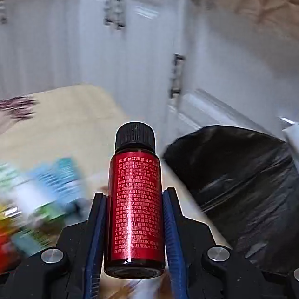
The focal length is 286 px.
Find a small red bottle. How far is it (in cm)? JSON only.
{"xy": [135, 209], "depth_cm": 10.5}
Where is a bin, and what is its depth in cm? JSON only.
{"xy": [252, 190], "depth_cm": 43.9}
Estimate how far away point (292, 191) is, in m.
0.404
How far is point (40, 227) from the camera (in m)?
0.193
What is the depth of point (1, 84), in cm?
106.6
